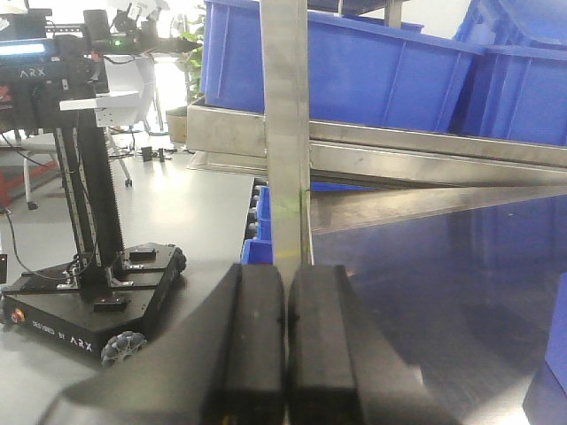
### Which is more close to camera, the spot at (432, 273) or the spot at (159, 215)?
the spot at (432, 273)

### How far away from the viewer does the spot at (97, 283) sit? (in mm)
1547 millimetres

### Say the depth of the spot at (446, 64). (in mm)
744 millimetres

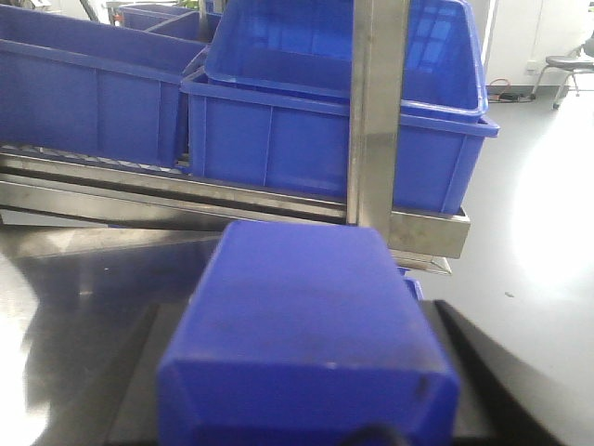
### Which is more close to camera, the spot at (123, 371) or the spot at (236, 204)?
the spot at (123, 371)

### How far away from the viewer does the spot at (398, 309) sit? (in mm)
81 millimetres

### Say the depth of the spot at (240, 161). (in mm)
727 millimetres

